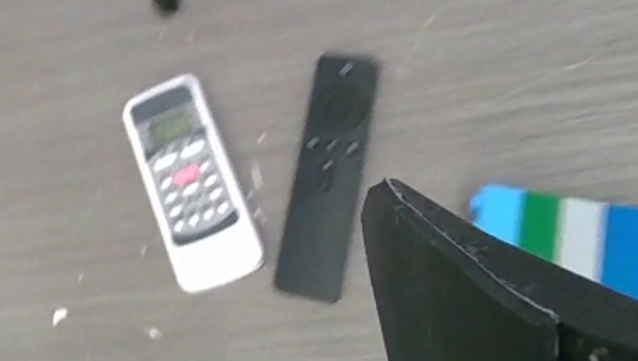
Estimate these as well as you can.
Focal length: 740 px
Q: Which of the surface at x=490, y=305 and the surface at x=358, y=16 is the camera farther from? Reply in plain English.
A: Measured from the camera, the farther of the surface at x=490, y=305 and the surface at x=358, y=16 is the surface at x=358, y=16.
Q: What depth would a depth sensor at the camera report for the surface at x=131, y=264? In cm, please. Reply in plain English.
A: The distance between the camera and the surface at x=131, y=264 comes out to 45.7 centimetres.
Q: Which is the more distant of the surface at x=14, y=218 and the surface at x=421, y=212? Reply in plain English.
A: Of the surface at x=14, y=218 and the surface at x=421, y=212, the one farther from the camera is the surface at x=14, y=218.
Q: What's the camera's distance to the surface at x=193, y=232? In cm, please. Reply in plain English.
A: As far as I can tell, the surface at x=193, y=232 is 45.2 centimetres from the camera.
Q: What's the range from the camera to the surface at x=347, y=172? In cm, please. Reply in plain English.
A: The surface at x=347, y=172 lies at roughly 44.4 centimetres from the camera.
Q: Report the point-to-point distance between the surface at x=490, y=305 and the surface at x=347, y=172. In cm, please. Reply in plain English.
A: Measured point to point, the surface at x=490, y=305 and the surface at x=347, y=172 are 34.9 centimetres apart.
